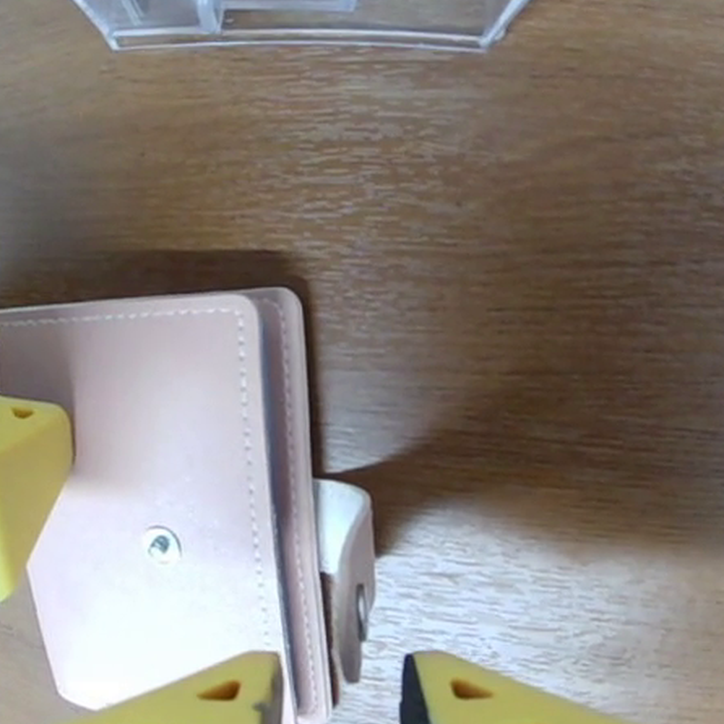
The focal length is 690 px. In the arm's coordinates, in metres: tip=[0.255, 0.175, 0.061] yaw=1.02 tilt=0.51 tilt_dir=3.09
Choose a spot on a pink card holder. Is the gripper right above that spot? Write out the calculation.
Pink card holder: pixel (190, 549)
Going straight down, the gripper lands at: (442, 538)
Error right in the picture: about -0.049 m
Error up in the picture: about -0.001 m
Picture right, in the arm's axes = (cos(yaw), sin(yaw)) = (cos(1.02), sin(1.02)) = (0.523, 0.852)
Picture up, in the arm's axes = (-sin(yaw), cos(yaw)) = (-0.852, 0.523)
Move = error right * picture right + error up * picture up = -0.049 * (0.523, 0.852) + (-0.001) * (-0.852, 0.523) = (-0.025, -0.042) m
Goal = tip + move = (0.255, 0.175) + (-0.025, -0.042) = (0.230, 0.133) m
Distance to move = sqrt((-0.025)^2 + (-0.042)^2) = 0.049 m
Lined up (within 0.02 m)? 0.049 >= 0.02, so no
